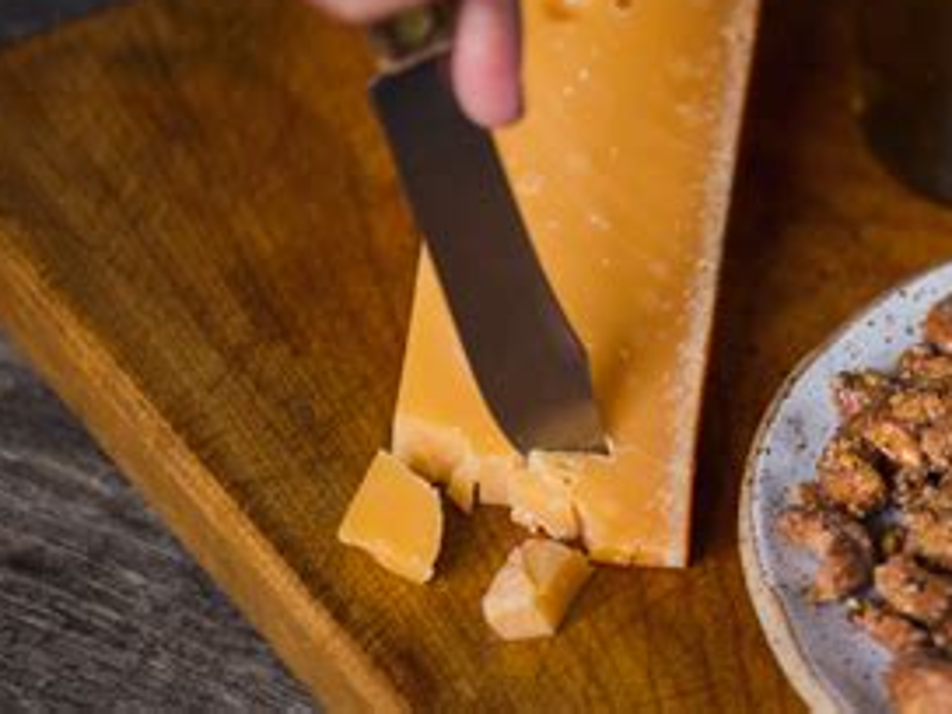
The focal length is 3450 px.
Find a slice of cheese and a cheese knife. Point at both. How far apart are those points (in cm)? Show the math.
Slice of cheese: pixel (393, 519), depth ≈ 87.0 cm
Cheese knife: pixel (481, 243), depth ≈ 84.1 cm
Gap in the image plane ≈ 7.4 cm
Depth gap = 87.0 - 84.1 = 2.9 cm
Total distance = √(gap in the image plane² + depth gap²) = √(7.4² + 2.9²) = 7.9 cm
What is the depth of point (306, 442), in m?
0.904
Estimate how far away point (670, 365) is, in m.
0.892
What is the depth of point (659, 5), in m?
0.951
